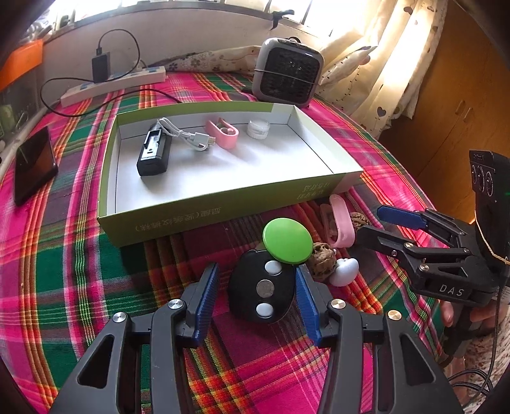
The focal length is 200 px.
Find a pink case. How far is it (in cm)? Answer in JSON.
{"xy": [341, 224], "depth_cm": 15.2}
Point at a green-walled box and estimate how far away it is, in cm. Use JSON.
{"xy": [223, 207], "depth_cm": 13.4}
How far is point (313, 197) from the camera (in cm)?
18.3
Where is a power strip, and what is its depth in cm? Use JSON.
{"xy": [115, 84], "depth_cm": 26.0}
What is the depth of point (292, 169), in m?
0.212
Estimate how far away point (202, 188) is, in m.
0.165
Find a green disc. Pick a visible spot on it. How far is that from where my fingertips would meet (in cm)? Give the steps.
Where the fingertips would meet: pixel (254, 267), depth ≈ 13.1 cm
Green disc: pixel (287, 240), depth ≈ 11.9 cm
Forward = object depth - fingertip depth = 11.9 - 13.1 = -1.2 cm
Right of the fingertips ≈ 2.0 cm
Down from the fingertips ≈ -2.0 cm
Total distance = √(forward² + right² + down²) = √((-1.2)² + 2.0² + (-2.0)²) = 3.1 cm
